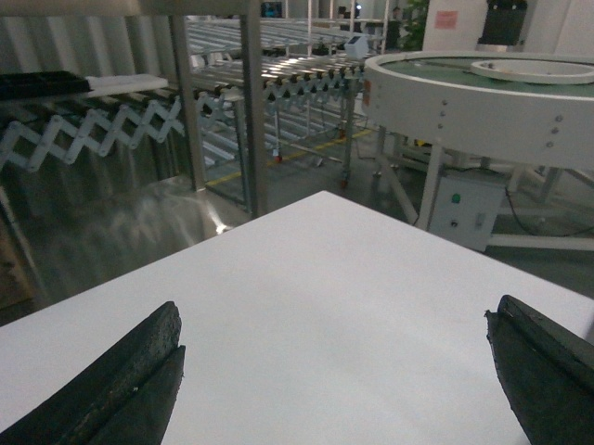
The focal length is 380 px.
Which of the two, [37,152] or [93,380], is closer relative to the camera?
[93,380]

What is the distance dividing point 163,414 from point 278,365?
1.067 ft

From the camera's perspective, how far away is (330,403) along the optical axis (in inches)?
14.15

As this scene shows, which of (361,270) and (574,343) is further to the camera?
(361,270)

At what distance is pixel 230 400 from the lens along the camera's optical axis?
36.5cm

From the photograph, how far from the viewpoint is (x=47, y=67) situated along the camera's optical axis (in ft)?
5.628

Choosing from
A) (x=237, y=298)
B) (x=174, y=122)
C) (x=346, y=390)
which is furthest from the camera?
(x=174, y=122)

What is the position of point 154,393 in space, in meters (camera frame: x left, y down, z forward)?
(0.033, 0.036, 0.083)

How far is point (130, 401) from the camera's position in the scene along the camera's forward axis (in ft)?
0.243

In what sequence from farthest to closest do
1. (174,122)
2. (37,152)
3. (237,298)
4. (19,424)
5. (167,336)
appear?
(174,122), (37,152), (237,298), (167,336), (19,424)

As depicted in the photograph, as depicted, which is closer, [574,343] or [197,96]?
[574,343]

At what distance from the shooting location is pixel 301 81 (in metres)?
2.054

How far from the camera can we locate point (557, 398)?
78 millimetres

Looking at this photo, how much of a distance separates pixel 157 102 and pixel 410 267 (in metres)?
1.335

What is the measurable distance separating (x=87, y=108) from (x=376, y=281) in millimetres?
1301

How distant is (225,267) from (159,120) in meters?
1.239

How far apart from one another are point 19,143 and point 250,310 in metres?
1.262

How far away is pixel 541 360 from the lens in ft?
0.270

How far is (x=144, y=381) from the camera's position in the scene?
7.9cm

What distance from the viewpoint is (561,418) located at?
0.076 metres

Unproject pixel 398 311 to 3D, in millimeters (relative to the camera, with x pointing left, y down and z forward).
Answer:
(-116, 102, 471)

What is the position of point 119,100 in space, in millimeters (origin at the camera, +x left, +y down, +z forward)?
(728, -512, 1461)

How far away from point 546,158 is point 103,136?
5.476 ft
